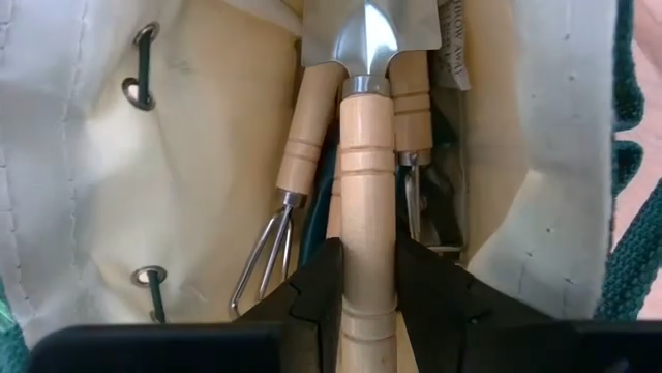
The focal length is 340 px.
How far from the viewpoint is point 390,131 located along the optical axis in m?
0.103

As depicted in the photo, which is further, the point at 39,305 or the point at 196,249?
the point at 196,249

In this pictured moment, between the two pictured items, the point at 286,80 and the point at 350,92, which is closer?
the point at 350,92

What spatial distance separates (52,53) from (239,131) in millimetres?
65

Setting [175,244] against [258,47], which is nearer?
[175,244]

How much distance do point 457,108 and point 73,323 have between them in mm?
159

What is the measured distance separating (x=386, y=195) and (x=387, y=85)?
3.5 cm

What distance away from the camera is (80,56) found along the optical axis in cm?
7.9

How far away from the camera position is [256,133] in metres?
0.144

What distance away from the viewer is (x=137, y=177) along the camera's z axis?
0.323 feet

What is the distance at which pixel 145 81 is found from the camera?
3.74 inches

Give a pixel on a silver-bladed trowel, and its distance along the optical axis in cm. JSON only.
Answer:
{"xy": [368, 155], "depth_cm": 9.9}

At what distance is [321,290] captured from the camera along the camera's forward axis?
0.228 ft

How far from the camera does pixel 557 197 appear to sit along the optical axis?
66 millimetres

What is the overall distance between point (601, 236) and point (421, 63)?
0.092 meters

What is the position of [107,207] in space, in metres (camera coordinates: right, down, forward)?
(-0.065, 0.005, 0.095)

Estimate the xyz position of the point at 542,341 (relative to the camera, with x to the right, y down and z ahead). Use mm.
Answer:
(25, 18, 40)

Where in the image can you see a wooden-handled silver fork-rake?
[300,155]

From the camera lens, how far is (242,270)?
0.150 m
